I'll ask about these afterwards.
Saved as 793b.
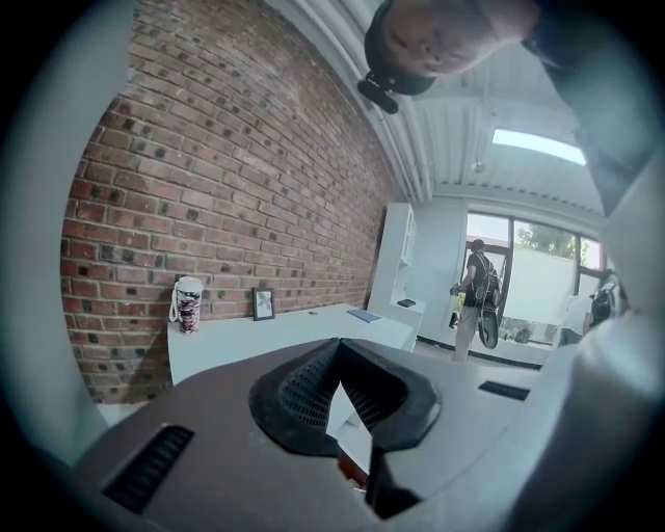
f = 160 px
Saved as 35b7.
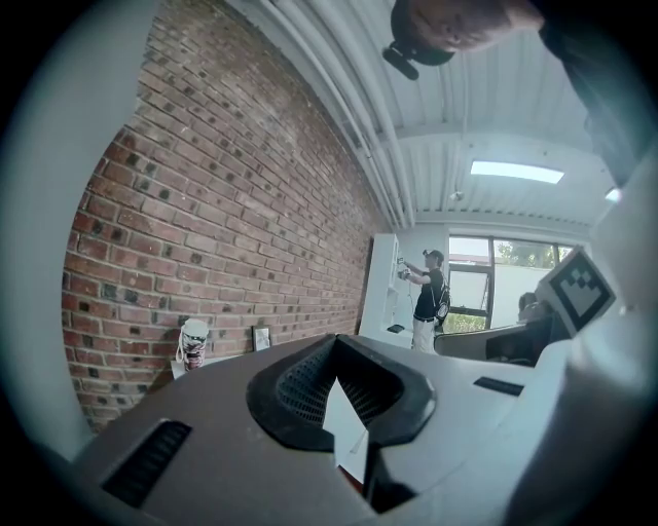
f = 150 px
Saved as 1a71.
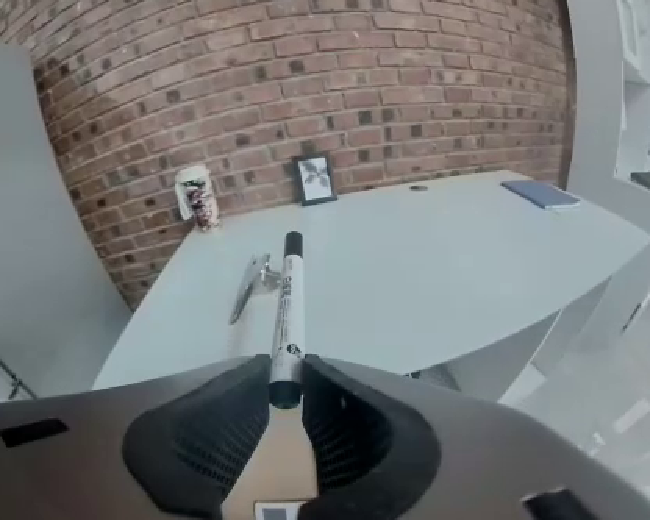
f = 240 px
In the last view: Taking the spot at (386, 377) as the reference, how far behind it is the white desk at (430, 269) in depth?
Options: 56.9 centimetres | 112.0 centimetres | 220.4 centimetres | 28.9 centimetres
28.9 centimetres

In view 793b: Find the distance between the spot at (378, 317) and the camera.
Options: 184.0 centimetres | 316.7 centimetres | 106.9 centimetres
106.9 centimetres

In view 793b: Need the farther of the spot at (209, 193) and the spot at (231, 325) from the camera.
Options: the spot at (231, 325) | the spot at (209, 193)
the spot at (231, 325)

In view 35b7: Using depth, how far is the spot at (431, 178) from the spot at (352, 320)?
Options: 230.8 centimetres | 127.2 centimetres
230.8 centimetres

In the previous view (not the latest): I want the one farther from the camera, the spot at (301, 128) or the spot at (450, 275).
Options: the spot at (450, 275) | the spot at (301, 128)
the spot at (450, 275)

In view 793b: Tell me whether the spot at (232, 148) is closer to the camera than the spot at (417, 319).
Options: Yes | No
Yes

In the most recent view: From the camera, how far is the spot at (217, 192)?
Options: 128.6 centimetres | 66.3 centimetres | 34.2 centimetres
66.3 centimetres

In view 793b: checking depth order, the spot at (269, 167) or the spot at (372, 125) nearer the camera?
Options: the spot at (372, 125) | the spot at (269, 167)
the spot at (269, 167)

